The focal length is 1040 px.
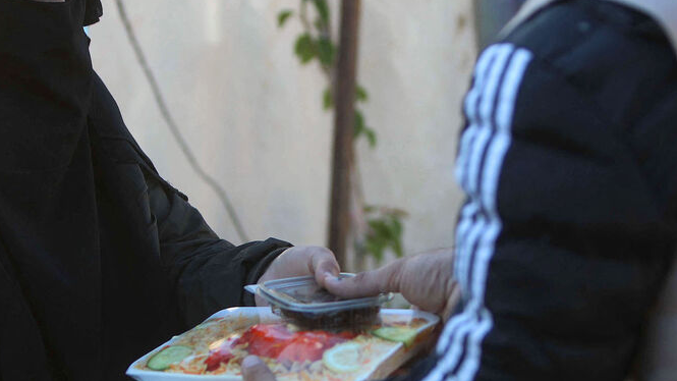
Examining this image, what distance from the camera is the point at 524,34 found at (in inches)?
45.4

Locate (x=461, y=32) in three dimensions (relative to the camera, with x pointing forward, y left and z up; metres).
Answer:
(3.83, -0.45, 0.58)

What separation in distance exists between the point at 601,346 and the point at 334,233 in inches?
105

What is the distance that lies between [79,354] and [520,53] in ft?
4.14

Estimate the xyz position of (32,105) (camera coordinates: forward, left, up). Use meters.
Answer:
(2.02, 0.59, 0.16)

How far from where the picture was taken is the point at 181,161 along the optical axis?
3.62m

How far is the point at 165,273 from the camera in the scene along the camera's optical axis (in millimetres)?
2323

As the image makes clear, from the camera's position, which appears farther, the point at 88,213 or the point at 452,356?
the point at 88,213

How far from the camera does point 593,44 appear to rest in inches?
43.1

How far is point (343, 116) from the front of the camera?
12.1 feet

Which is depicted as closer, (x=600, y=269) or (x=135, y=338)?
(x=600, y=269)

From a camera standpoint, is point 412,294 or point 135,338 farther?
point 135,338

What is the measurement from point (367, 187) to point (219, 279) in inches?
70.2

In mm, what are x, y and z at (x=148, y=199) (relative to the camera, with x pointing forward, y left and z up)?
(2338, 426, -20)

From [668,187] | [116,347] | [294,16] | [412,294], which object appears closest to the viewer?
[668,187]

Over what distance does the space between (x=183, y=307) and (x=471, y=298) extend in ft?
4.01

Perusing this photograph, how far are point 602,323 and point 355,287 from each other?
0.81 m

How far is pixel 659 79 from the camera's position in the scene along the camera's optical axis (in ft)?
3.53

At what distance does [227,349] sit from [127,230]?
25.2 inches

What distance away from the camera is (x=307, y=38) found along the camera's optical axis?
12.4 ft

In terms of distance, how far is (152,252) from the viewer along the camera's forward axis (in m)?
2.27

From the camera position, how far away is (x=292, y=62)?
12.5ft

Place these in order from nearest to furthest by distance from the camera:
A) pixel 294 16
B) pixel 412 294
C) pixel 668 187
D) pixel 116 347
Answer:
pixel 668 187 < pixel 412 294 < pixel 116 347 < pixel 294 16
